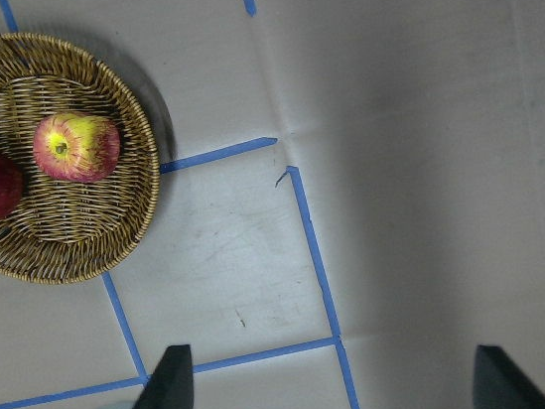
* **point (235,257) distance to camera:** 50.6 cm
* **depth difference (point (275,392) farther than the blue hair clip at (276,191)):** no blue hair clip visible
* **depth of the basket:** 45.8 cm
